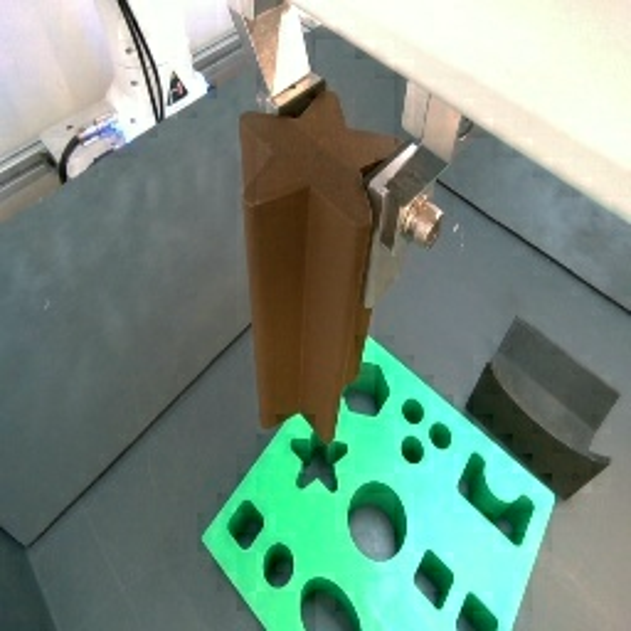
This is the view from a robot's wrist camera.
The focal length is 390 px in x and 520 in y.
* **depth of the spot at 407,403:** 16 inches
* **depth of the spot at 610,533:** 15 inches
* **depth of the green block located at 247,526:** 15 inches
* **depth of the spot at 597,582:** 14 inches
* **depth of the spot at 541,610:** 14 inches
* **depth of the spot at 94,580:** 14 inches
